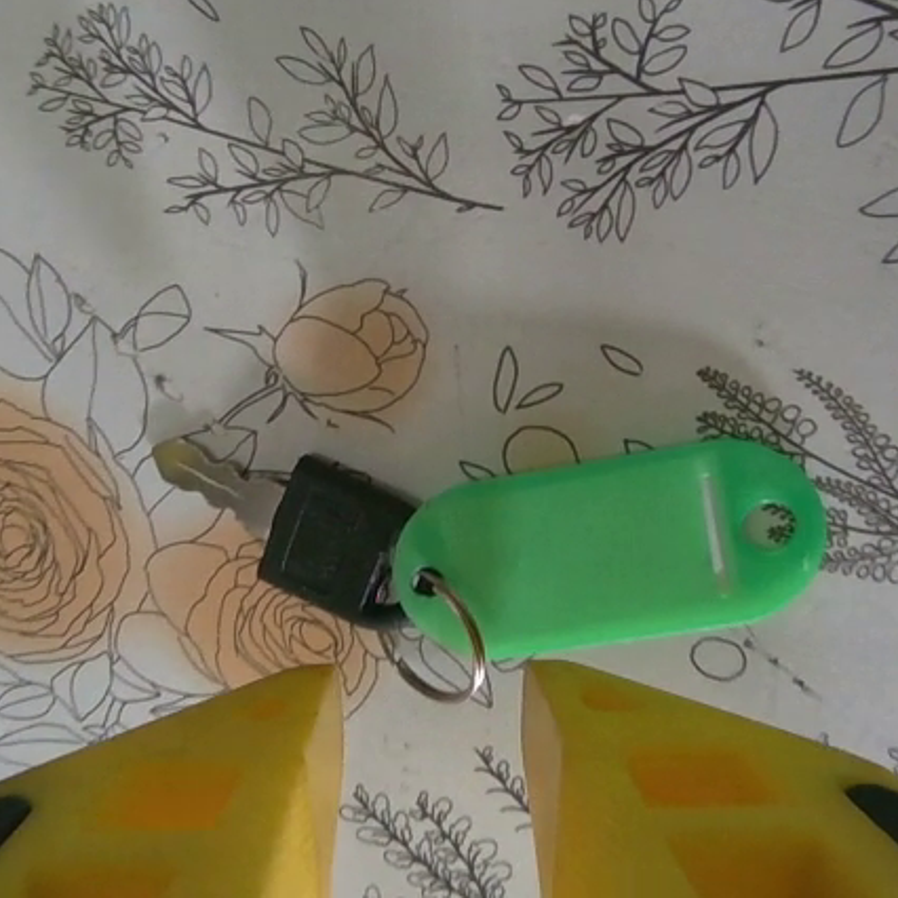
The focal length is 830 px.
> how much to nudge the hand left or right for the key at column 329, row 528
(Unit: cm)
Left by 1.2 centimetres
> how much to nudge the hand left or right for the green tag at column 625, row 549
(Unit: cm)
Right by 2.1 centimetres
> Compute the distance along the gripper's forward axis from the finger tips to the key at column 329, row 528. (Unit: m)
Approximately 0.015 metres
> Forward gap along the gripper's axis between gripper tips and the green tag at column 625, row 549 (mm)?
Approximately 7 millimetres
